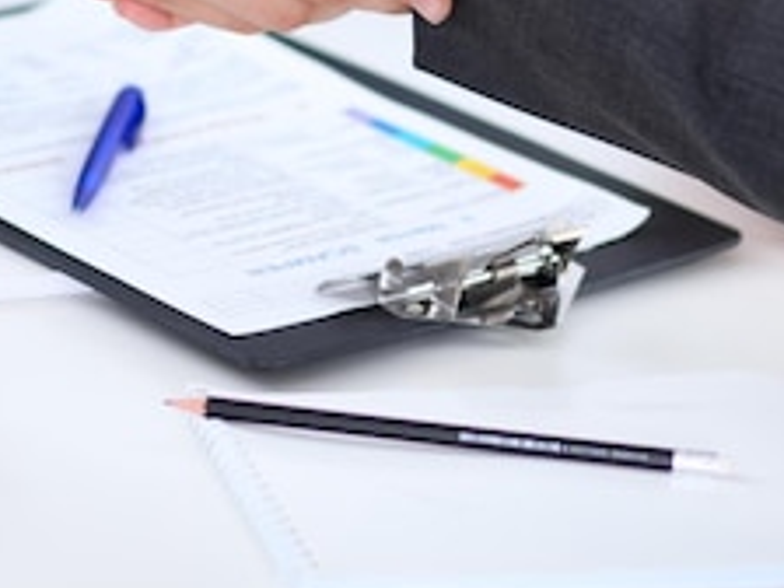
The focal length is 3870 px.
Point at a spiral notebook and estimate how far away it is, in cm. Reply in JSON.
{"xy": [565, 502], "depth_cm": 115.8}
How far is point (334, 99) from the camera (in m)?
1.509
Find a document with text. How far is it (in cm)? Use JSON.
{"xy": [194, 169], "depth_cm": 141.9}
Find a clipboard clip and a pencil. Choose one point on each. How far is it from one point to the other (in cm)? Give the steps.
Clipboard clip: pixel (477, 285), depth ≈ 129.3 cm
Pencil: pixel (460, 439), depth ≈ 118.6 cm
Offset across the image ≈ 3.9 cm
Depth offset = 129.3 − 118.6 = 10.7 cm
Straight-line distance = √(offset across the image² + depth offset²) = √(3.9² + 10.7²) = 11.4 cm
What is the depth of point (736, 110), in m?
1.214
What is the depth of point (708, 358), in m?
1.289
